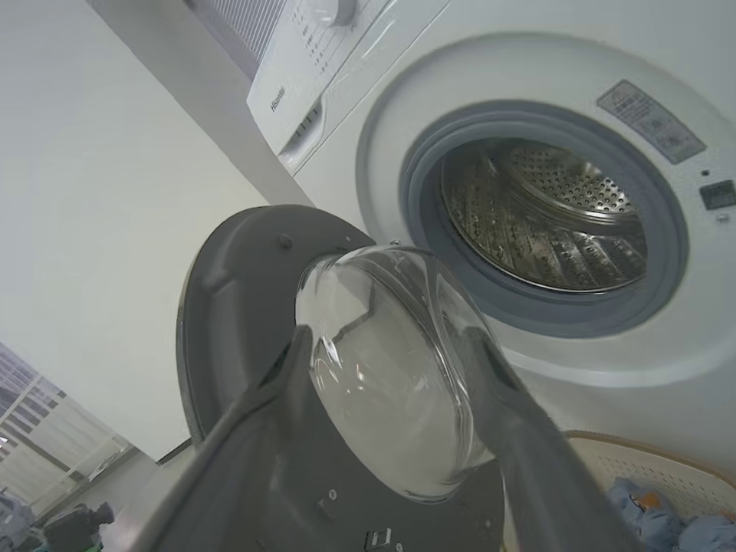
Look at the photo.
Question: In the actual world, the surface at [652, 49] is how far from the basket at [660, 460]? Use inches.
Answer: around 19.4 inches

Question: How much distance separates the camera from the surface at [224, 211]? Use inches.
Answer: around 49.2 inches

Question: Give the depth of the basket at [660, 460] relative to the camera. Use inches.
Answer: around 18.4 inches

